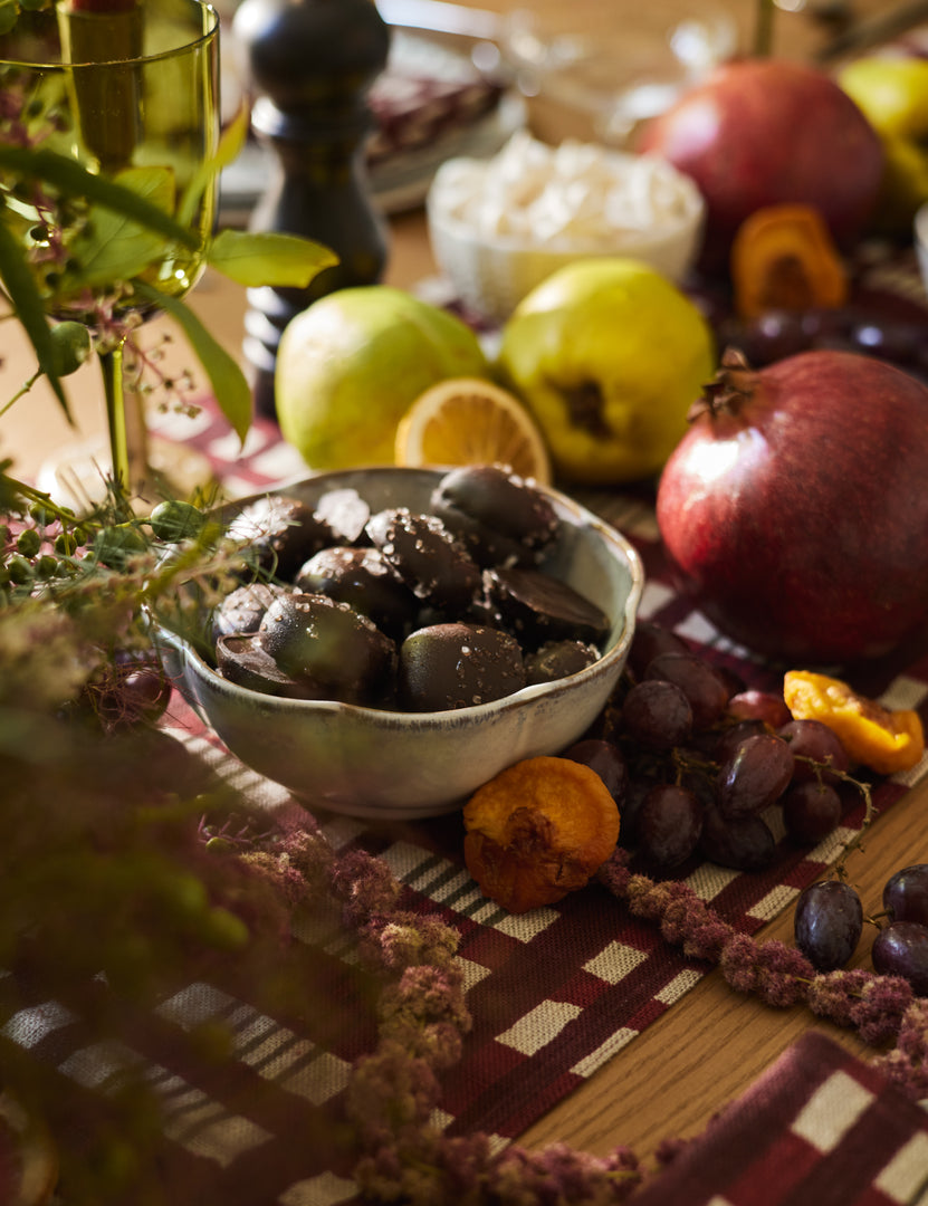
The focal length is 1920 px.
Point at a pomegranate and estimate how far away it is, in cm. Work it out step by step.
Location: (772, 150)
Edges: (643, 128), (882, 169)
Apparent size = sqrt((882 - 643)^2 + (169 - 128)^2) = 242 px
Actual size ≈ 10.6 cm
Distance = focal length * actual size / apparent size = 1920 * 10.6 / 242 = 84.1 cm
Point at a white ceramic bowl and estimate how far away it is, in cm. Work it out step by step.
Location: (437, 739)
Edges: (241, 757), (640, 594)
Apparent size = sqrt((640 - 241)^2 + (757 - 594)^2) = 431 px
Actual size ≈ 11.8 cm
Distance = focal length * actual size / apparent size = 1920 * 11.8 / 431 = 52.6 cm
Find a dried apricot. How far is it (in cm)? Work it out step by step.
Location: (538, 831)
Edges: (478, 883), (601, 779)
Apparent size = sqrt((601 - 478)^2 + (883 - 779)^2) = 161 px
Actual size ≈ 4.4 cm
Distance = focal length * actual size / apparent size = 1920 * 4.4 / 161 = 52.5 cm
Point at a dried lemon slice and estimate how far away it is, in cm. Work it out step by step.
Location: (470, 430)
Edges: (402, 419), (543, 441)
Apparent size = sqrt((543 - 402)^2 + (441 - 419)^2) = 143 px
Actual size ≈ 5.0 cm
Distance = focal length * actual size / apparent size = 1920 * 5.0 / 143 = 67.1 cm
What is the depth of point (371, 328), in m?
0.691
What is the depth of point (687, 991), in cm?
51.3
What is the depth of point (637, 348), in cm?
70.0
